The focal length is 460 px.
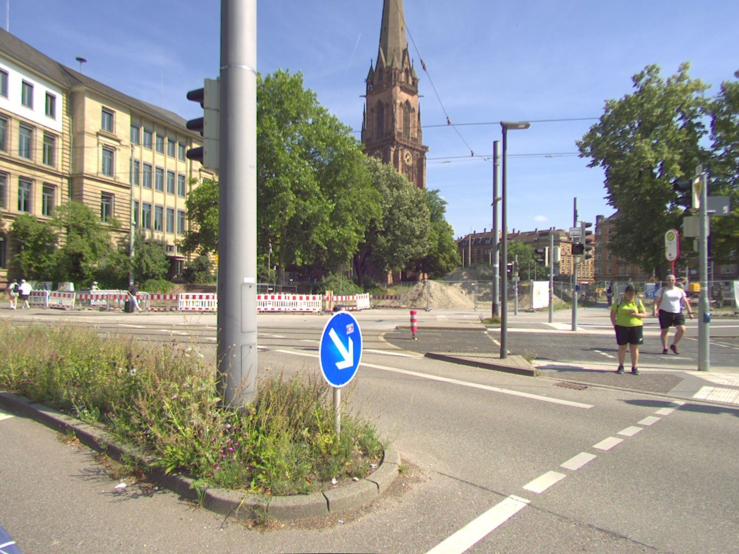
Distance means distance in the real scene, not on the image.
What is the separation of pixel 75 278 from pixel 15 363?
107ft

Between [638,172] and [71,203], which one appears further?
[638,172]

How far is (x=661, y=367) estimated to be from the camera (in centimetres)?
909

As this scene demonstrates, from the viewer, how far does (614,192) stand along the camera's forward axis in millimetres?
40736

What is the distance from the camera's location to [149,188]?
1957 inches

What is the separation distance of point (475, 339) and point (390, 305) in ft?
81.4

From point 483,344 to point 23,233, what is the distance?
37479 millimetres

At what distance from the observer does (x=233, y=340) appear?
12.6 metres

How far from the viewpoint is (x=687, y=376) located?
8.22m

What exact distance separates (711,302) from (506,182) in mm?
4139

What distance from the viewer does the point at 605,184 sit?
4853 cm

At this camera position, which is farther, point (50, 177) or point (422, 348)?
point (50, 177)

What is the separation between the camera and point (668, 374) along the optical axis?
8.35 m

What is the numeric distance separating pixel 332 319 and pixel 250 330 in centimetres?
1277

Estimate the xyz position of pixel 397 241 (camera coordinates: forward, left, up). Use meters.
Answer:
(49.03, -2.96, 3.67)

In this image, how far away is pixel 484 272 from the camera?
47068 mm

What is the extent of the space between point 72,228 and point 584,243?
36820 millimetres

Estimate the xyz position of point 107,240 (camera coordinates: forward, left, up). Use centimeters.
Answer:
(3596, 2131, 291)

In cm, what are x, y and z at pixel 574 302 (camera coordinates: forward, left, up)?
(4212, -1792, -221)

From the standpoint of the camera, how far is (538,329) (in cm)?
1675

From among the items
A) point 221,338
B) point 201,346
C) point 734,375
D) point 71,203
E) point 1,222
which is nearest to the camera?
point 734,375

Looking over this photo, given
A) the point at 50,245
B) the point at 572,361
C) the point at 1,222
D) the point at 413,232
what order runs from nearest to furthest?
the point at 572,361 → the point at 1,222 → the point at 50,245 → the point at 413,232

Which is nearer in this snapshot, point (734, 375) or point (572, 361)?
point (734, 375)
